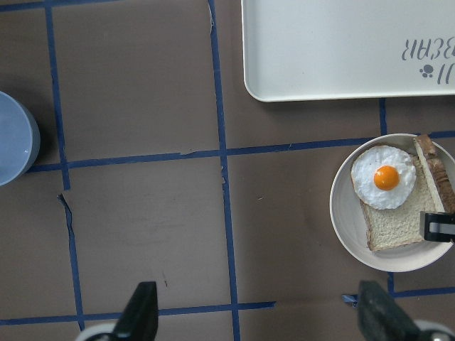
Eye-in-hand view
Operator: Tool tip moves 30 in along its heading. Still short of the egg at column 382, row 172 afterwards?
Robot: no
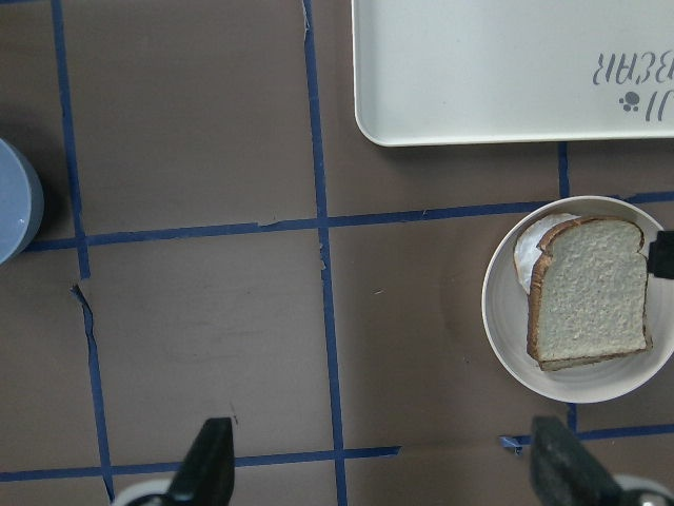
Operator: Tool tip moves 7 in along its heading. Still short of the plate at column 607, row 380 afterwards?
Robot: yes
